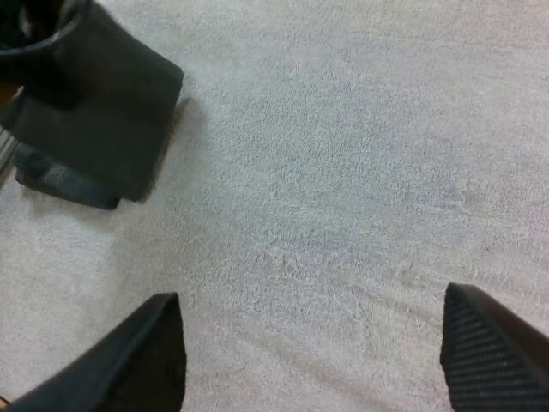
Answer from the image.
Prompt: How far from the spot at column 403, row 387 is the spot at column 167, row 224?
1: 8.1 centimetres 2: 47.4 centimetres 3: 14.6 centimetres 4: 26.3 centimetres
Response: 4: 26.3 centimetres

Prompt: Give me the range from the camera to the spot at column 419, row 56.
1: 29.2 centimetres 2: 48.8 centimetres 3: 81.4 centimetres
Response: 2: 48.8 centimetres

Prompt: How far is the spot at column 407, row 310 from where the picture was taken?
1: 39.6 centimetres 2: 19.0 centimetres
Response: 1: 39.6 centimetres

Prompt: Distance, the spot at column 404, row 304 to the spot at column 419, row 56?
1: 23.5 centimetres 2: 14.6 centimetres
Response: 1: 23.5 centimetres

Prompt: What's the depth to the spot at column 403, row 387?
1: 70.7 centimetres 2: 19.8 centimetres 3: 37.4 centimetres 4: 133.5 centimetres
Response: 3: 37.4 centimetres

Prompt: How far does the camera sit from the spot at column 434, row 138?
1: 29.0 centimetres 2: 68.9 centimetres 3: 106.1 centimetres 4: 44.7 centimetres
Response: 4: 44.7 centimetres

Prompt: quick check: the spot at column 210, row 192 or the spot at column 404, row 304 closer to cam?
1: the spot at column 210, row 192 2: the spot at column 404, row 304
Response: 2: the spot at column 404, row 304

